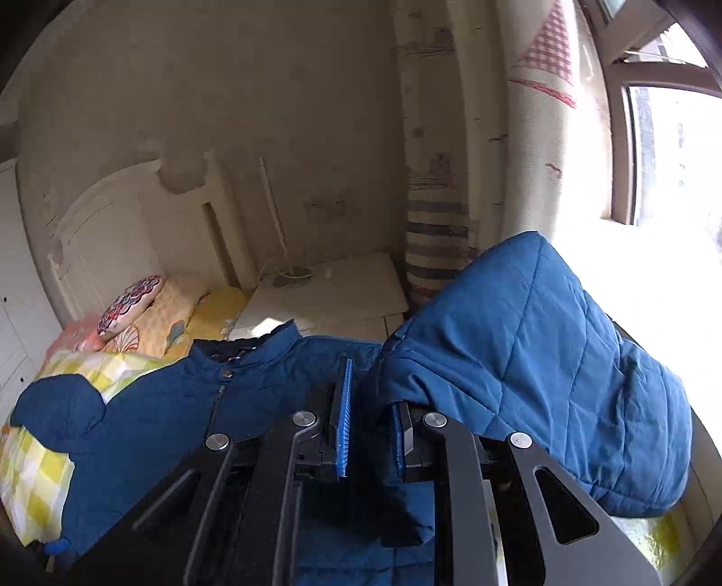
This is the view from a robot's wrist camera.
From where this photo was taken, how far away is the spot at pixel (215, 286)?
1.024 m
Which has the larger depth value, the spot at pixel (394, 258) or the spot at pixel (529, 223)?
The spot at pixel (394, 258)
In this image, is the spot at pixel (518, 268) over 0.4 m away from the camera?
No
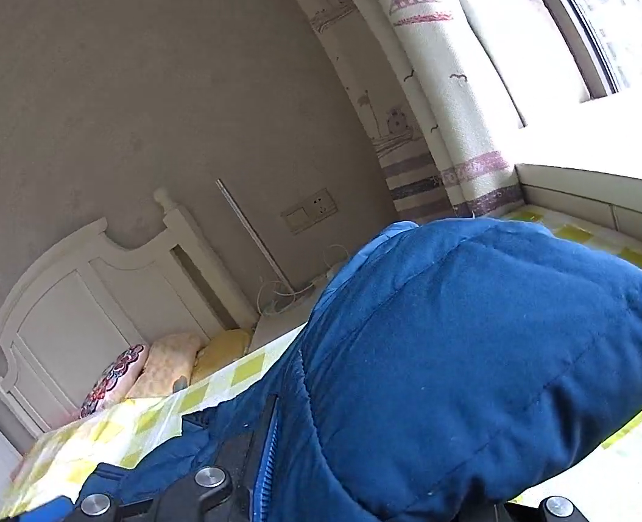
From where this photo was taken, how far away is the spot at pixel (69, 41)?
1.024 m
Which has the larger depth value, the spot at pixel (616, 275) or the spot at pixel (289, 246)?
The spot at pixel (289, 246)
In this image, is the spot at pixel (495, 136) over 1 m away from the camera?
No
